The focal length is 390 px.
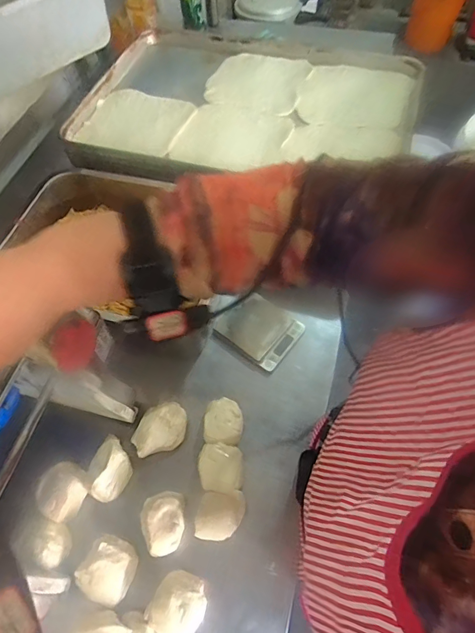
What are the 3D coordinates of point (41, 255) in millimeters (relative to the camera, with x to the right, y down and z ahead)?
(-121, -38, 240)

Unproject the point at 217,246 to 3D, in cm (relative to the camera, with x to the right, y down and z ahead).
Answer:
(-1.3, -4.8, 26.5)

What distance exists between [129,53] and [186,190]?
0.765m

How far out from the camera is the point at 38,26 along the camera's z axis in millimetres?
495

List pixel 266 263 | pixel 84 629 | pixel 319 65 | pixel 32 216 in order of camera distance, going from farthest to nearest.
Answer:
pixel 319 65 → pixel 32 216 → pixel 84 629 → pixel 266 263

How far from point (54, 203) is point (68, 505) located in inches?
19.40

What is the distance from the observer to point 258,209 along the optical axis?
0.270 meters

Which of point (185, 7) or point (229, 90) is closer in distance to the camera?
point (229, 90)

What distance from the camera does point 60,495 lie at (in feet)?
1.701

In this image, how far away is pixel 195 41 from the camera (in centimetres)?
84.4

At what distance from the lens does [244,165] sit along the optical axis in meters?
0.728

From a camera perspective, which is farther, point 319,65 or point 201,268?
point 319,65

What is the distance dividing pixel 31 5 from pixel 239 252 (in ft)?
1.526

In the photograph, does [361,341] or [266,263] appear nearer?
[266,263]

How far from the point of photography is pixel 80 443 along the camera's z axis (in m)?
0.573

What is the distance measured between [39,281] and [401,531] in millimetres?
251

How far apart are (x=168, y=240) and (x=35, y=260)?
8.3cm

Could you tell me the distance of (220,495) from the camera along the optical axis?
0.501m

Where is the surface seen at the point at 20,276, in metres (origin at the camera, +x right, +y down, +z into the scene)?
(-0.132, -0.024, 0.236)

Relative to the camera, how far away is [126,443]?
0.603 meters

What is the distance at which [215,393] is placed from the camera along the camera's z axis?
0.626m

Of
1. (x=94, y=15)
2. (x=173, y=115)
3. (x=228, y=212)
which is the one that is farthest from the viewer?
(x=173, y=115)

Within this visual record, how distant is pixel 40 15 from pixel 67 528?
2.179 ft
